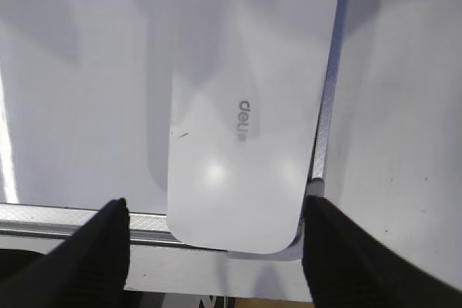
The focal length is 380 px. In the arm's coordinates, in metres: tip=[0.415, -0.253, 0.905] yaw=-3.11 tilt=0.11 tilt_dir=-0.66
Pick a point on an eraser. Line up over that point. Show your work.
Eraser: at (247, 119)
Going straight down, the gripper lands at: (221, 165)
Offset right in the image ≈ 0.011 m
Offset up in the image ≈ 0.021 m
Image right, in the arm's axes = (cos(yaw), sin(yaw)) = (cos(-3.11), sin(-3.11)) = (-1.000, -0.032)
Image up, in the arm's axes = (-sin(yaw), cos(yaw)) = (0.032, -1.000)
Move = offset right · image right + offset up · image up = 0.011 · (-1.000, -0.032) + 0.021 · (0.032, -1.000) = (-0.010, -0.021) m
Target = tip + move = (0.415, -0.253) + (-0.010, -0.021) = (0.405, -0.274) m
Length of the move = √((-0.010)² + (-0.021)²) = 0.023 m
Lined up already (within 0.02 m)? 0.023 ≥ 0.02, so no
